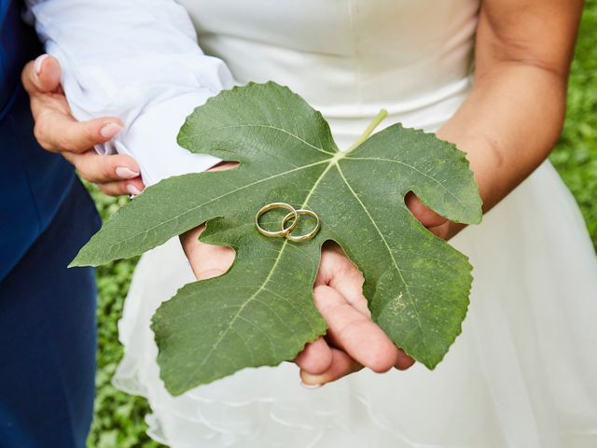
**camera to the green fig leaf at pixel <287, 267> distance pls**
about 51.7 centimeters

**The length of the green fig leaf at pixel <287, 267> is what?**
about 20.0 centimeters

